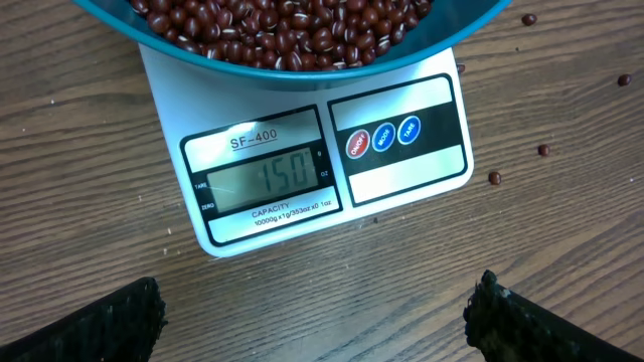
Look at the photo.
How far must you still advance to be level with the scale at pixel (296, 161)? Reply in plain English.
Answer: 81 millimetres in the pointing direction.
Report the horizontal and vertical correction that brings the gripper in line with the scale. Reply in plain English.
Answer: Shift 13 millimetres left and 9 millimetres up.
